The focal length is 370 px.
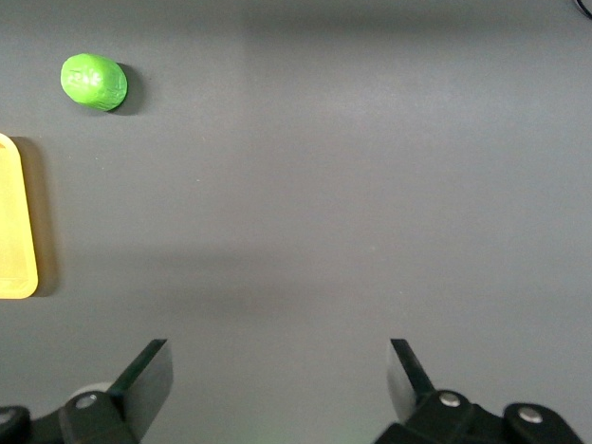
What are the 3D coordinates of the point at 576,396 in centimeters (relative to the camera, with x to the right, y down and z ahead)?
(47.1, 29.3, 61.1)

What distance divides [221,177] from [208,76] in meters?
0.150

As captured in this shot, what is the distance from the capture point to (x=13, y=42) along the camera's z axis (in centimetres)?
54.3

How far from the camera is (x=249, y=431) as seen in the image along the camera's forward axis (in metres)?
0.652

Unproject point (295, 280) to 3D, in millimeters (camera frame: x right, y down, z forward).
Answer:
(-1, 94, 594)

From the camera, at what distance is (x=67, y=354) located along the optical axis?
0.639m

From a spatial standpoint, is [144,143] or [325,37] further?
[144,143]

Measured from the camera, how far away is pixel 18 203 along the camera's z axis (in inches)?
22.64

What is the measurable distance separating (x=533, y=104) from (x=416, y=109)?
168 millimetres

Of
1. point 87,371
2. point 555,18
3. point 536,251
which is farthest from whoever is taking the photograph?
point 87,371

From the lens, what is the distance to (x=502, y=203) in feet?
1.824

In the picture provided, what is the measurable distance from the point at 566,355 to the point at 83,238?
0.817m

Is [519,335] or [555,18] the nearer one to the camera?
[555,18]

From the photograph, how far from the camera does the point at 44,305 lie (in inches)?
24.51

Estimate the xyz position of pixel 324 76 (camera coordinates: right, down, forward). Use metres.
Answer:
(0.042, -0.212, 0.533)

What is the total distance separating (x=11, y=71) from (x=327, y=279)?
579 millimetres

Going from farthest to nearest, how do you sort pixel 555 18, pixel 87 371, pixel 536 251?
pixel 87 371, pixel 536 251, pixel 555 18

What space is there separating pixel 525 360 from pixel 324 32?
611 mm

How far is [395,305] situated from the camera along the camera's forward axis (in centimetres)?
59.5

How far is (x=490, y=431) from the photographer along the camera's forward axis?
0.322 ft

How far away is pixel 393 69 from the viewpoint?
1.729 ft

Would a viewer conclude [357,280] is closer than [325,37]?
No

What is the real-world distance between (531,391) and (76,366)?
78.8 centimetres
